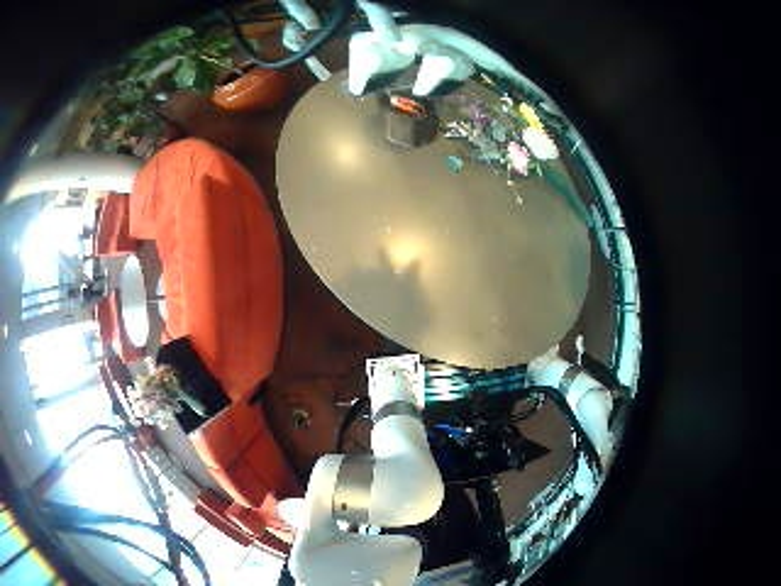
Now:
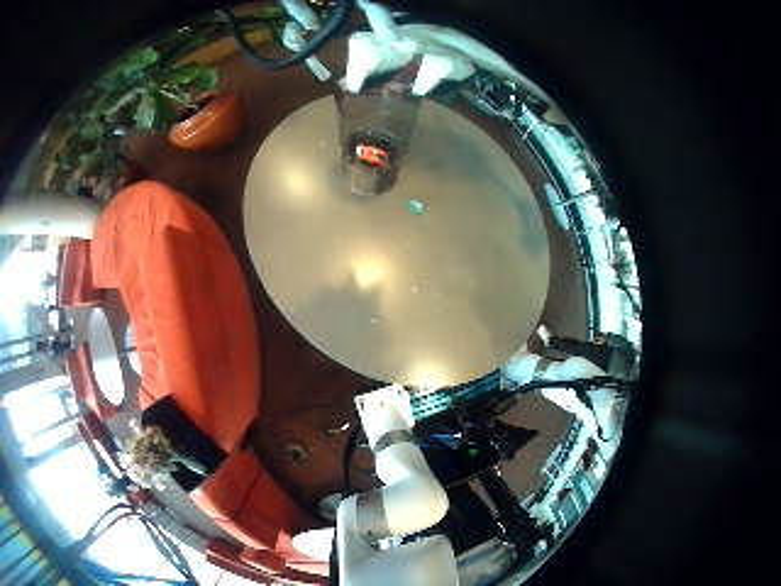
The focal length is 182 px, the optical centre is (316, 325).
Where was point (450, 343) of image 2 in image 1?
[480, 316]
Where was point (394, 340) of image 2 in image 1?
[418, 299]
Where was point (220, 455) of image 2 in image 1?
[224, 401]
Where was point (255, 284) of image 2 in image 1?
[288, 244]
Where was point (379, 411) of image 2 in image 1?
[389, 378]
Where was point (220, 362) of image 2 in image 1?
[241, 311]
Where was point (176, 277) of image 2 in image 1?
[209, 223]
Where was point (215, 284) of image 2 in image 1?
[247, 236]
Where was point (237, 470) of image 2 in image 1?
[240, 422]
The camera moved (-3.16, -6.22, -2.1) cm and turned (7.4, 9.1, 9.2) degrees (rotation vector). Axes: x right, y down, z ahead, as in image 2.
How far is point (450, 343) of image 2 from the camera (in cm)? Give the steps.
Same point in image 1: (480, 316)
Lens distortion: too large to triangulate
Depth by eye: about 33.5 cm
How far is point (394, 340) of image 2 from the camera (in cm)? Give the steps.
Same point in image 1: (418, 299)
Lens distortion: too large to triangulate
Depth by eye: about 35.3 cm
